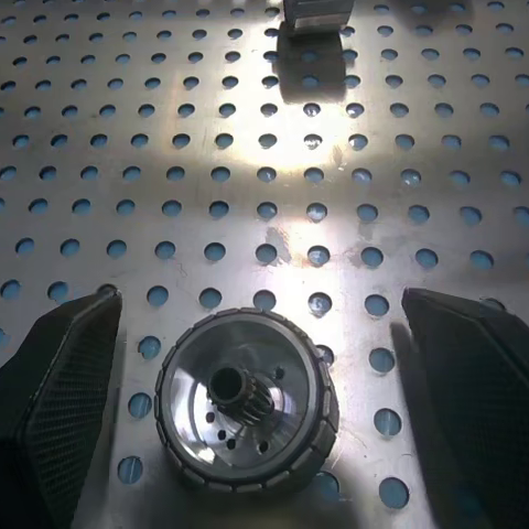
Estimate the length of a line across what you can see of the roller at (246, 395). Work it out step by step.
True size ≈ 3.4 cm
Edge pixels: (246, 309), (246, 493)
Size in the image = 493 − 309 = 184 px
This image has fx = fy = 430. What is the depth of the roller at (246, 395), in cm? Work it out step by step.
Distance = focal length × true size ÷ size in the image = 430 × 3.4 ÷ 184 = 7.9 cm
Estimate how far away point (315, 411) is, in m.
0.077
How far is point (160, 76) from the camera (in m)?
0.162
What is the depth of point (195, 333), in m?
0.090
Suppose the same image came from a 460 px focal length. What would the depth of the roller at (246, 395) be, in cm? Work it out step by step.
Distance = focal length × true size ÷ size in the image = 460 × 3.4 ÷ 184 = 8.5 cm
